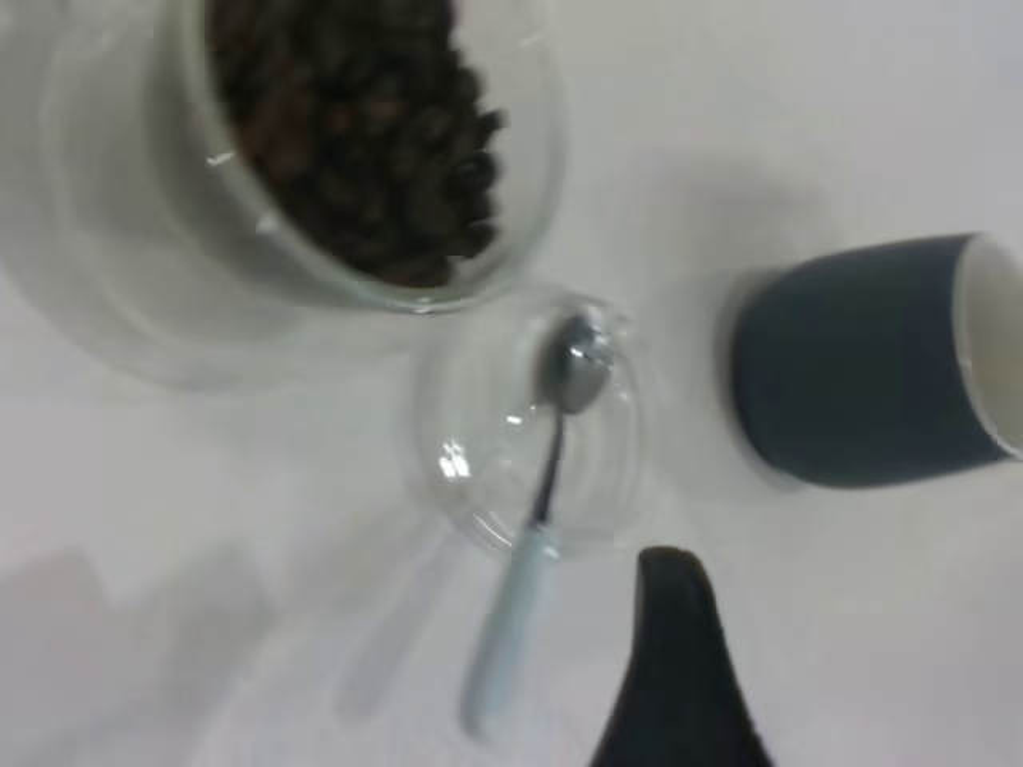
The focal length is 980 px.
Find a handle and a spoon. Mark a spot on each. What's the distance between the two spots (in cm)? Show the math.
Handle: pixel (488, 695), depth ≈ 28.5 cm
Spoon: pixel (577, 358), depth ≈ 32.6 cm
Difference in the image plane ≈ 10.3 cm
Depth difference = 32.6 − 28.5 = 4.1 cm
Distance = √(difference in the image plane² + depth difference²) = √(10.3² + 4.1²) = 11.1 cm
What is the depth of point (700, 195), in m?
0.388
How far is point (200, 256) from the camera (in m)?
0.241
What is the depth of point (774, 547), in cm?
38.9
